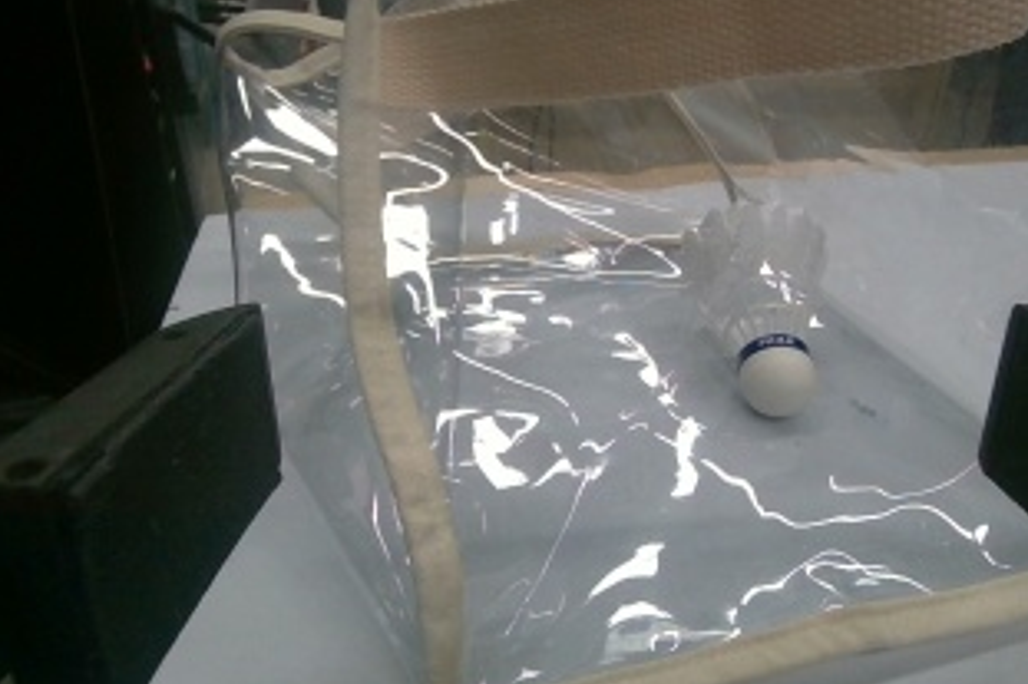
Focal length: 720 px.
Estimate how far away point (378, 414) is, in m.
0.163
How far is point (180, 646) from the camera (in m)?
0.187
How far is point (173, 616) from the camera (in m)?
0.068
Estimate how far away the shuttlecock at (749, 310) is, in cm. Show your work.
True span ≈ 4.9 cm
Edges: (699, 310), (811, 310)
Span in pixels = 811 − 699 = 112 px
Depth = focal length × true span / span in pixels = 720 × 4.9 / 112 = 31.5 cm
